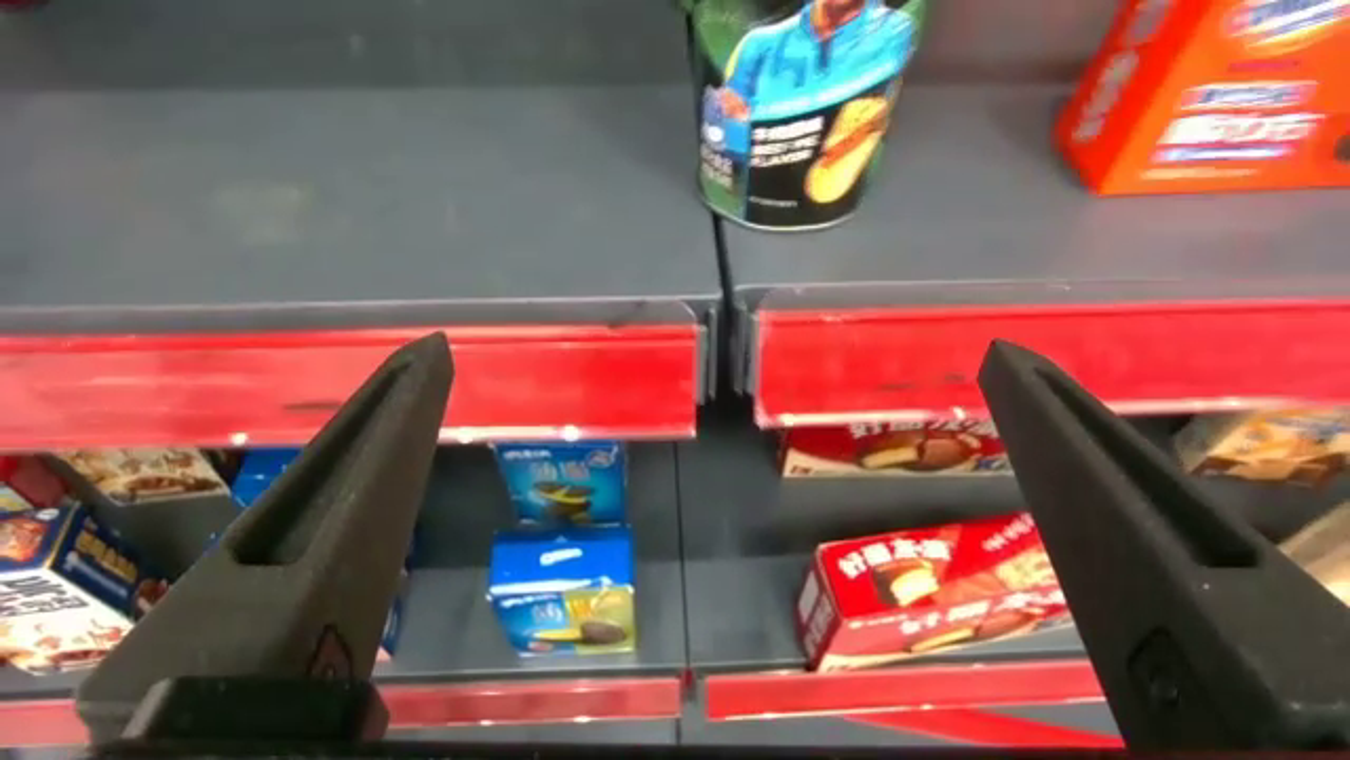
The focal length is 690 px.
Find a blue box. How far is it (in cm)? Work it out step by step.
Position in the image: (560, 573)
Edge pixels: (488, 595), (633, 588)
Apparent size = sqrt((633 - 488)^2 + (595 - 588)^2) = 145 px
Actual size ≈ 9.3 cm
Depth = focal length * actual size / apparent size = 690 * 9.3 / 145 = 44.3 cm
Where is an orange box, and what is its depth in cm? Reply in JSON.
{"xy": [1207, 112], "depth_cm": 22.9}
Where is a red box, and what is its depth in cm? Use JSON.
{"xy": [916, 592], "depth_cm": 46.0}
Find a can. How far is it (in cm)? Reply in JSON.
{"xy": [804, 60], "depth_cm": 19.7}
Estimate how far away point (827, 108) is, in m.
0.21
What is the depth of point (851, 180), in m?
0.23
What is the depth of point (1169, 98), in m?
0.23
